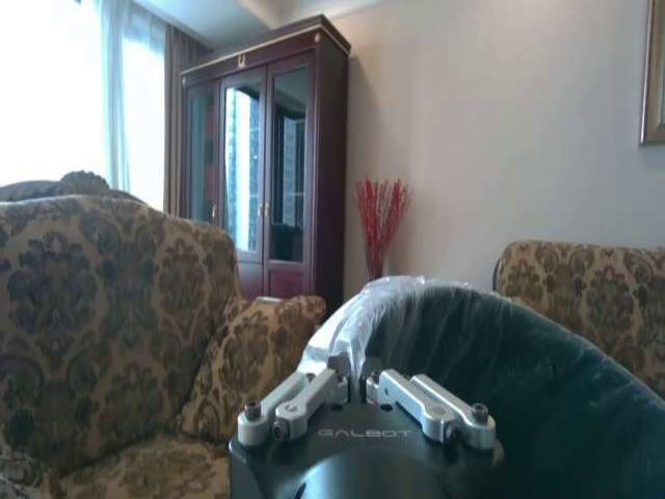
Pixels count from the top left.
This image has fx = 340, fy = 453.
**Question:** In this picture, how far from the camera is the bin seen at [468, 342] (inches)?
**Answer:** Somewhere near 10.6 inches.

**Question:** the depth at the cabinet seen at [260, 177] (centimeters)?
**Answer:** I'd say 258.8 centimeters.

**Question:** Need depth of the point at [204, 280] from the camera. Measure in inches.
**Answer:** Estimated at 49.8 inches.

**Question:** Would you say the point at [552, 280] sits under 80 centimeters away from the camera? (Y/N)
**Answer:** N

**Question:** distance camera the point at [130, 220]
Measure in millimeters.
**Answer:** Depth: 1088 millimeters.

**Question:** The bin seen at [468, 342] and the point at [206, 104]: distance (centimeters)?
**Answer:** 316.8 centimeters

